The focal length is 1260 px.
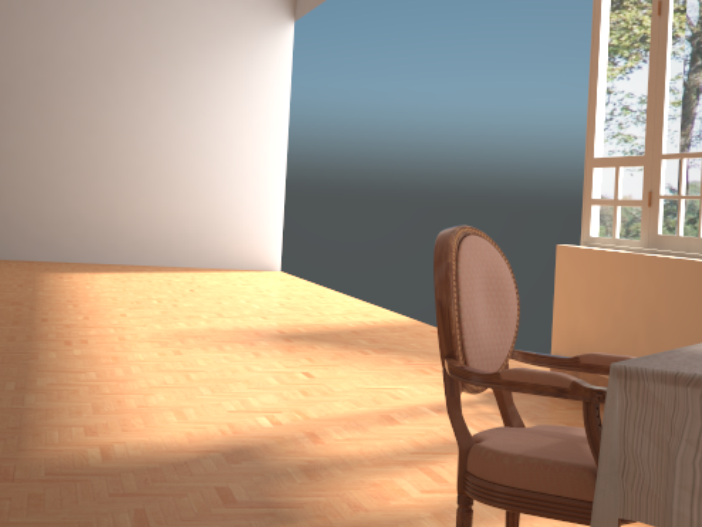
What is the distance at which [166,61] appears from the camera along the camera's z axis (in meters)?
16.9

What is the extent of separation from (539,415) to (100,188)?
38.0ft

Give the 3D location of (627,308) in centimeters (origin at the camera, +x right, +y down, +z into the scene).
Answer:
(141, 23, 645)

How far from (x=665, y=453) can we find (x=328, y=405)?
3.70m

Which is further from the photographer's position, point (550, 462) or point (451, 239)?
point (451, 239)

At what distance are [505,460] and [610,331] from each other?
3.92 m

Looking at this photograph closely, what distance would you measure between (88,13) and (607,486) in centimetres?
1511

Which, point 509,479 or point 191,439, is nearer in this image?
point 509,479

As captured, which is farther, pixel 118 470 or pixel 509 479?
pixel 118 470

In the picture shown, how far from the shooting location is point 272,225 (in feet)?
56.9

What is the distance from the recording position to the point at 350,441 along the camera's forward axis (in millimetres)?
5223

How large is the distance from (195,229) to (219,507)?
1327 cm

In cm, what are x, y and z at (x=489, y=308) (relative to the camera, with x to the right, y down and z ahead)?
(34, 11, 314)

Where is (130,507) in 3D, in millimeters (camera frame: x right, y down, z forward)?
(-679, 748, 3931)

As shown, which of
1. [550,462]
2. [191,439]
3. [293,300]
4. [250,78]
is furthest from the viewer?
[250,78]

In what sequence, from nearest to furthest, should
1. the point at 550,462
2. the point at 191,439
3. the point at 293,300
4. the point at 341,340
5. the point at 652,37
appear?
the point at 550,462, the point at 191,439, the point at 652,37, the point at 341,340, the point at 293,300

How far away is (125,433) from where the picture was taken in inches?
201

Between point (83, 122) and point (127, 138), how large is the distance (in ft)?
2.01

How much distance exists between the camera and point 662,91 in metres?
6.45

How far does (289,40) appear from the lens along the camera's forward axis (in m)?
17.3

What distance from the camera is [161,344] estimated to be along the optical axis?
819 cm

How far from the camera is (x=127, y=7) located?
54.8 ft

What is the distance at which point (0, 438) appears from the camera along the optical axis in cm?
488
